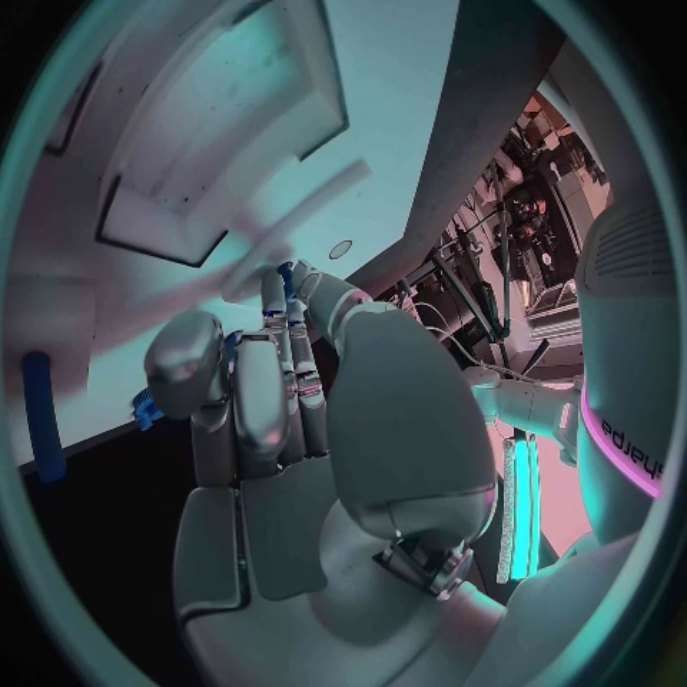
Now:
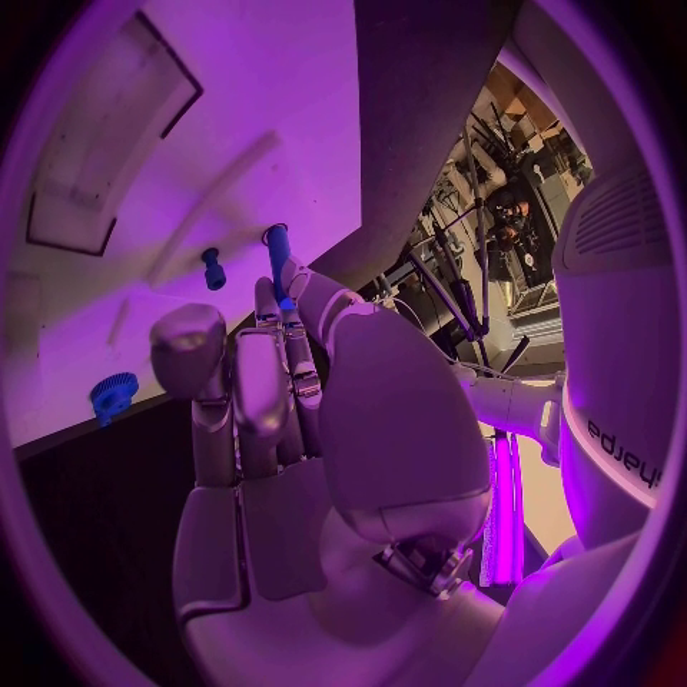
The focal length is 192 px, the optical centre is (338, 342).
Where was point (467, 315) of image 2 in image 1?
[488, 317]
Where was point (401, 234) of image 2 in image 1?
[430, 240]
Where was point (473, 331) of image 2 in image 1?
[494, 333]
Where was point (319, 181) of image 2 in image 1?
[383, 202]
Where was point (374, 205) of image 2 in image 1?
[416, 219]
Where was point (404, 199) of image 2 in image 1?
[440, 212]
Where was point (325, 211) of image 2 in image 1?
[380, 227]
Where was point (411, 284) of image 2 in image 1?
[430, 284]
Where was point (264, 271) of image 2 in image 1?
hidden
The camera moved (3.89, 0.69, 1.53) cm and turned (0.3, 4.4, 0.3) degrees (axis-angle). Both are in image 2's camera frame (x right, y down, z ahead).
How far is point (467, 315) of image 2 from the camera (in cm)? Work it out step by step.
In image 1: (488, 317)
Lens distortion: too large to triangulate
Depth ≈ 59.1 cm
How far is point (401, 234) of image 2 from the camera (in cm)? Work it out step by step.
In image 1: (430, 240)
Lens distortion: too large to triangulate
Depth ≈ 36.6 cm
